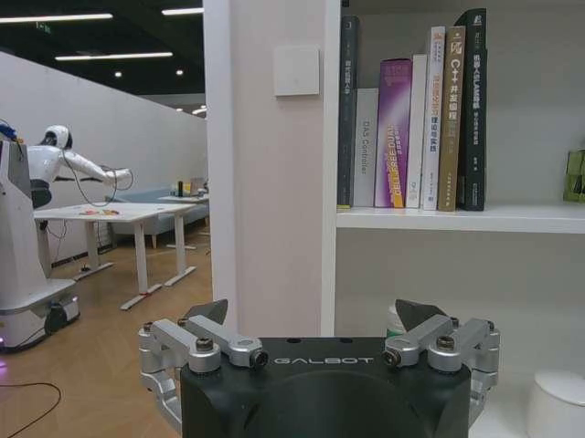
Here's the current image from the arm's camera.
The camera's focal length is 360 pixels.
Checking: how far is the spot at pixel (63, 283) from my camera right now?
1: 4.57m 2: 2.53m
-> 2
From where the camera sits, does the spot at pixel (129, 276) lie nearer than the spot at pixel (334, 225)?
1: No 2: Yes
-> 1
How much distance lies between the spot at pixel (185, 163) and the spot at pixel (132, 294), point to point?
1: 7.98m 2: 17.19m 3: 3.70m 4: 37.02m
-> 3
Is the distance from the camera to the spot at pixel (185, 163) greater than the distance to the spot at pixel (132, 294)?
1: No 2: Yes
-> 2
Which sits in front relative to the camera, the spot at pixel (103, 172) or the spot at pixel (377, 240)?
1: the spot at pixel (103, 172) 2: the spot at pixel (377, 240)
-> 2
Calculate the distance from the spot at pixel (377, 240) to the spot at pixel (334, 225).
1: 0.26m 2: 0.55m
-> 1
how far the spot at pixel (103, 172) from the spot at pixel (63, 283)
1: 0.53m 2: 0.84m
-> 2
